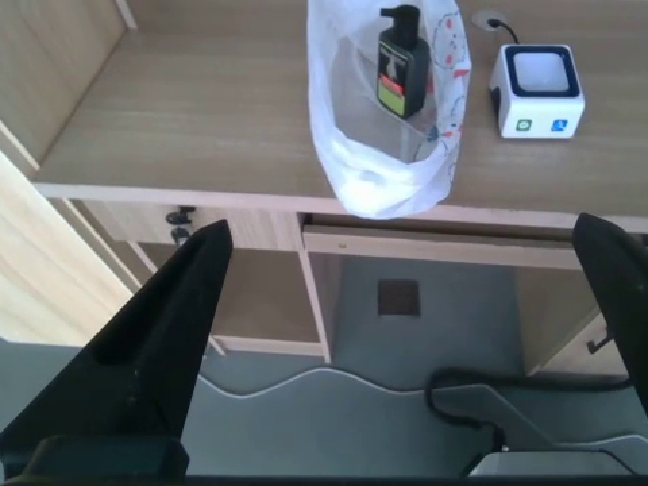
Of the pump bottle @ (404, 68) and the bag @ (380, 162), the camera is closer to the bag.
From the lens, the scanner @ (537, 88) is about 50.8 centimetres away.
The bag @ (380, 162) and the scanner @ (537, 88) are 24.2 centimetres apart.
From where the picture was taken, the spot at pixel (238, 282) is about 109.7 centimetres away.
